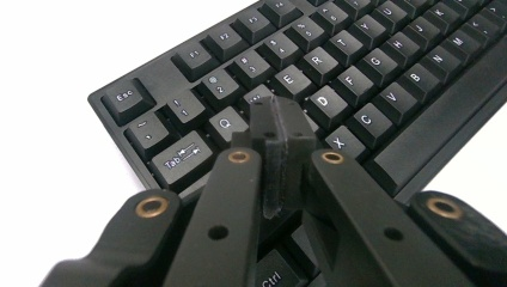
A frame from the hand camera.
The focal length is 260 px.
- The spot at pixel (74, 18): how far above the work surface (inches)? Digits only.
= 0.0
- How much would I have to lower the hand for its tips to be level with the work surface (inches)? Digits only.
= 0.9
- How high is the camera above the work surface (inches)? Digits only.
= 4.7
